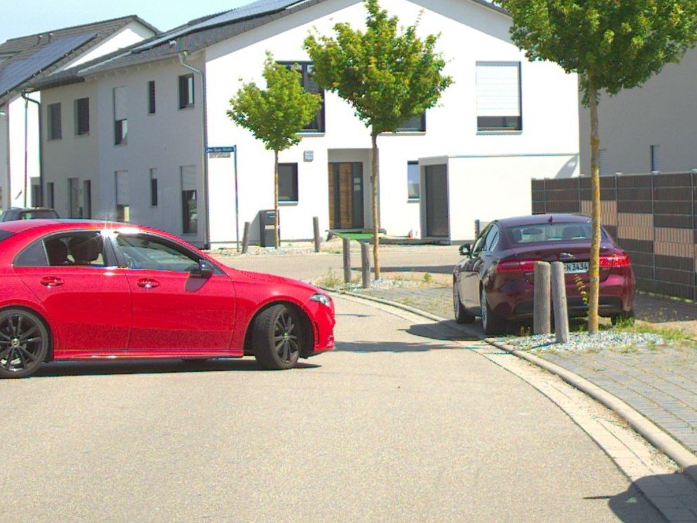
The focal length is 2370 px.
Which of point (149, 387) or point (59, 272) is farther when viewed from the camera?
point (59, 272)

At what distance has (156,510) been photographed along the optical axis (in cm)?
1167

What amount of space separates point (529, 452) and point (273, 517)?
3453mm

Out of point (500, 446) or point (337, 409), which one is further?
point (337, 409)

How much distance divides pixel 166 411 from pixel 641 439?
389cm

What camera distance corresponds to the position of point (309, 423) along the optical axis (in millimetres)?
16584

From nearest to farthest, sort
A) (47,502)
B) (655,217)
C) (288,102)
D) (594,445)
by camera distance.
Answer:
(47,502) < (594,445) < (655,217) < (288,102)

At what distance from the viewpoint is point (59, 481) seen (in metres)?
13.0

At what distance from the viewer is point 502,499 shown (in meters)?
12.3

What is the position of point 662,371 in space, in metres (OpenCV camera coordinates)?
(2.82, 0.98, 21.23)

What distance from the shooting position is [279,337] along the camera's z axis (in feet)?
73.5

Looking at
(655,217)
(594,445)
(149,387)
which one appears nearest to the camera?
(594,445)

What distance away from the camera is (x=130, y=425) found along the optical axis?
1637 cm

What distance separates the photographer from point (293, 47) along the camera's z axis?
72.2 metres

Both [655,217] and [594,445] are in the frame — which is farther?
[655,217]

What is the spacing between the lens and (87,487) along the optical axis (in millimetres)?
12692

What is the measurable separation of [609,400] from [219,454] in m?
5.32

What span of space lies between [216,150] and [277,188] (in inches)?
87.3

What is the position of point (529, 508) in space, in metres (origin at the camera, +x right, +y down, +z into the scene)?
(0.90, 1.21, 11.78)

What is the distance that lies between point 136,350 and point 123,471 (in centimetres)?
815

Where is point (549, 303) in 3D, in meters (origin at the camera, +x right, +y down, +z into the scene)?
(2.39, 0.49, 28.12)

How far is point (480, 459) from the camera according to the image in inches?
559

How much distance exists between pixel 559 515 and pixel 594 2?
1451 cm
